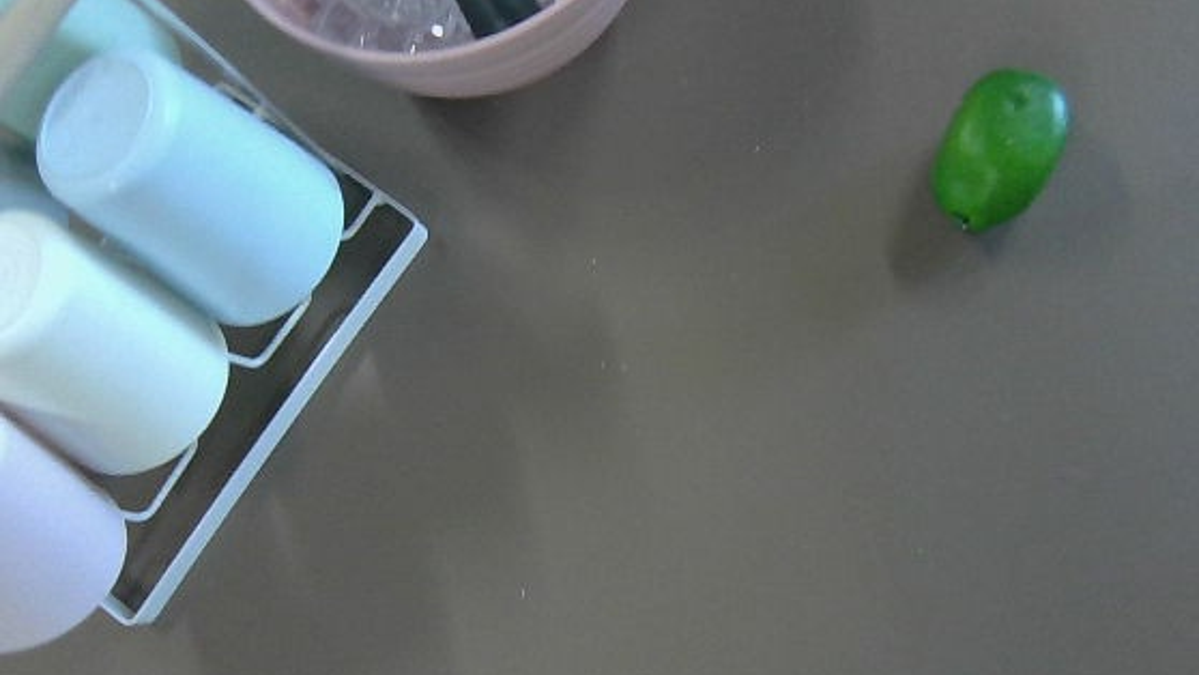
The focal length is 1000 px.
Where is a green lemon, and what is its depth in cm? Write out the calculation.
Position in the image: (1010, 127)
Opposite edges: (962, 224), (1037, 74)
Size in pixels = sqrt((1037 - 962)^2 + (224 - 74)^2) = 168 px
Real size: about 6.9 cm
Distance = focal length * real size / size in pixels = 1000 * 6.9 / 168 = 41.1 cm
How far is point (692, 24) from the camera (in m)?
0.48
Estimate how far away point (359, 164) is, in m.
0.49
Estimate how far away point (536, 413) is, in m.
0.46
